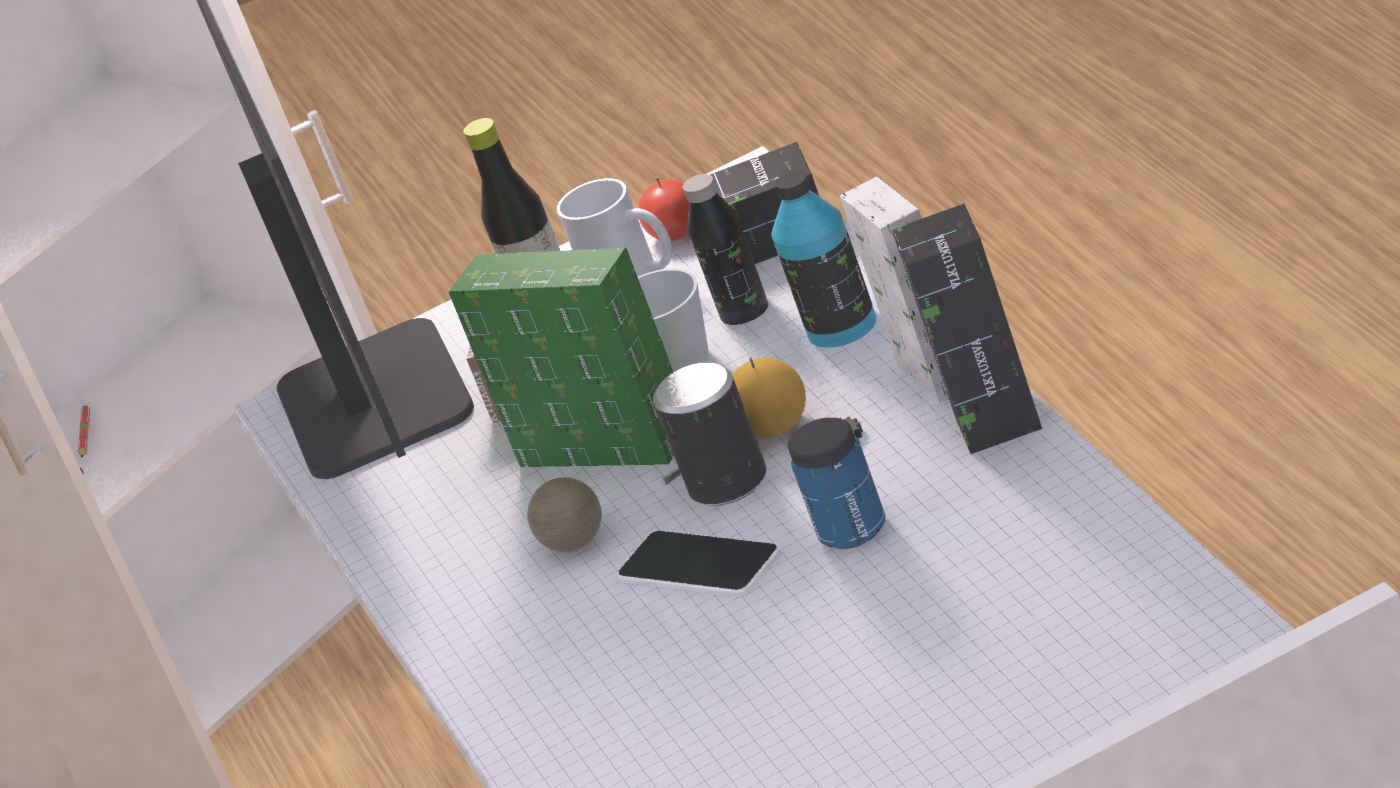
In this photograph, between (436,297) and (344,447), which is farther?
(436,297)

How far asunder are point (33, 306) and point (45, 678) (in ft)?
1.616

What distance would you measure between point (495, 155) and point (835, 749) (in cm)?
84.3

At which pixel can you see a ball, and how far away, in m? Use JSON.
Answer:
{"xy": [564, 514], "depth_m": 3.604}

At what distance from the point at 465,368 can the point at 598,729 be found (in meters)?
0.662

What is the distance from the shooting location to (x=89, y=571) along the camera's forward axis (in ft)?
14.033

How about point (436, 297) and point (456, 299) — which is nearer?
point (456, 299)

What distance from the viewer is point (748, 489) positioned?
3625 mm

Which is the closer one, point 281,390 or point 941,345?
point 941,345

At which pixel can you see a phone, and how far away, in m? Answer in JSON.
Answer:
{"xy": [699, 563], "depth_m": 3.551}

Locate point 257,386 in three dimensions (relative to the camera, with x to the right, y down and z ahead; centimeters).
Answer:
(-51.2, -0.9, 470.7)

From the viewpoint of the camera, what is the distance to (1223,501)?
4496mm

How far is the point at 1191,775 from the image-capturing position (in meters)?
2.982

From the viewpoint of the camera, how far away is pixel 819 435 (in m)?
3.481

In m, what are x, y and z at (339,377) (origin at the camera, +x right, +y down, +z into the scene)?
(-0.348, -0.016, 3.926)

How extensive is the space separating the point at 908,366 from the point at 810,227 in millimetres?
160

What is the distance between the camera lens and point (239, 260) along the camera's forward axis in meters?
4.835

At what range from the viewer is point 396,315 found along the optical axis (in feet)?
17.833

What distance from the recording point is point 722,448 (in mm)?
3597
